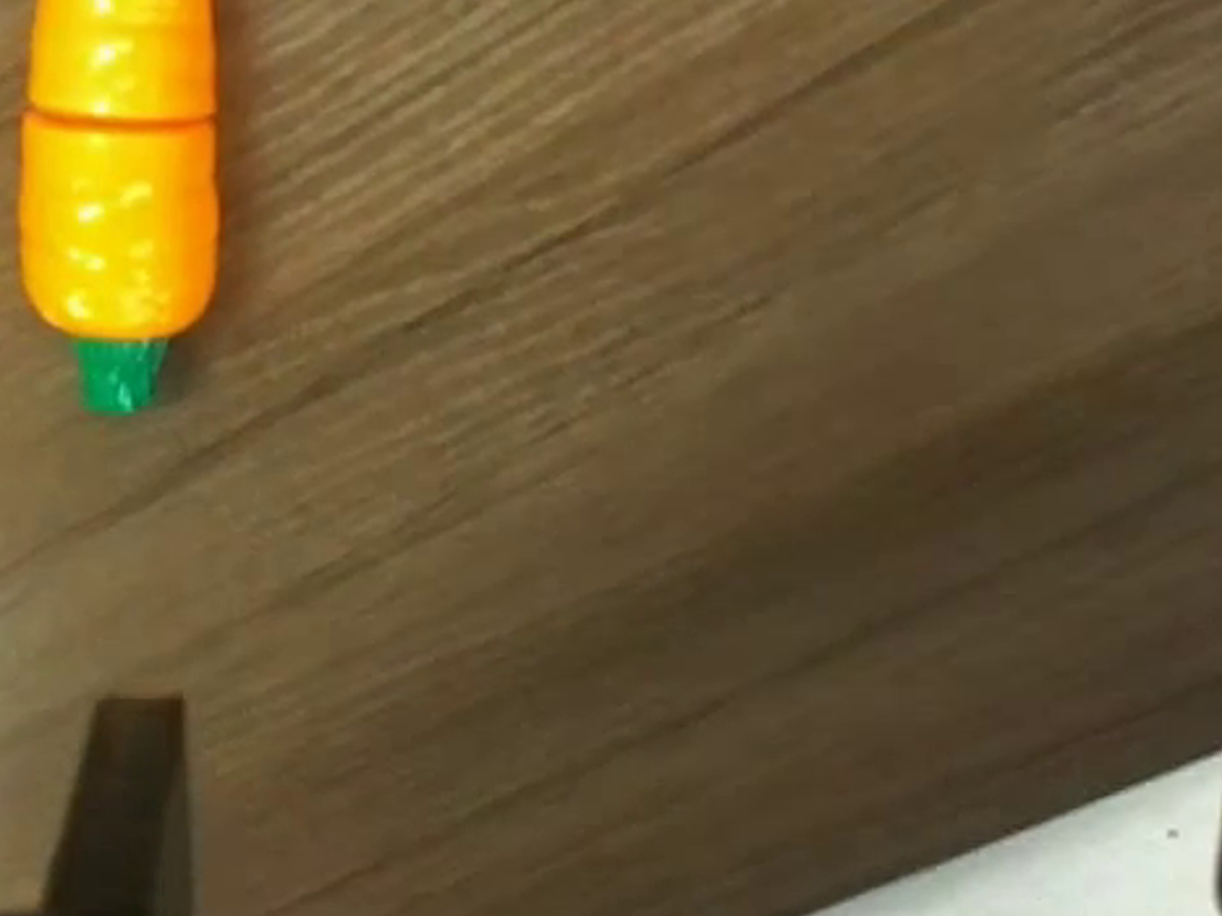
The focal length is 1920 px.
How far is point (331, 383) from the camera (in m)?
0.367
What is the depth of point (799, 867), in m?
0.391
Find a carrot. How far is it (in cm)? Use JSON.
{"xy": [121, 103], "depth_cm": 31.9}
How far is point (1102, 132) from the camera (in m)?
0.330
